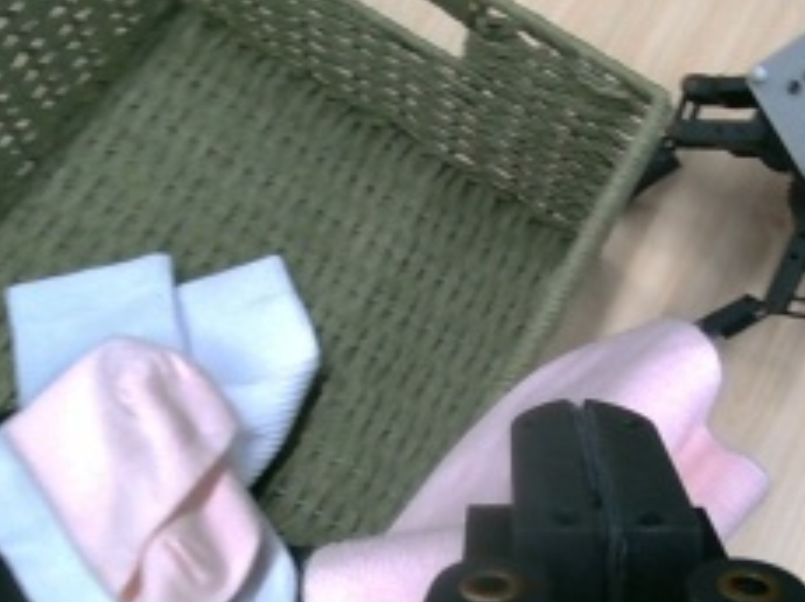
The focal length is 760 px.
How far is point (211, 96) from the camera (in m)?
0.379
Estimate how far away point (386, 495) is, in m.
0.340
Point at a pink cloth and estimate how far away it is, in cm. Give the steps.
Location: (120, 435)
Edge pixels: (81, 362), (227, 601)
Span in the image = sqrt((227 - 81)^2 + (601 - 362)^2) = 280 px
True span: about 10.9 cm
Distance = focal length * true span / span in the image = 760 * 10.9 / 280 = 29.6 cm
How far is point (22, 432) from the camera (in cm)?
29.1
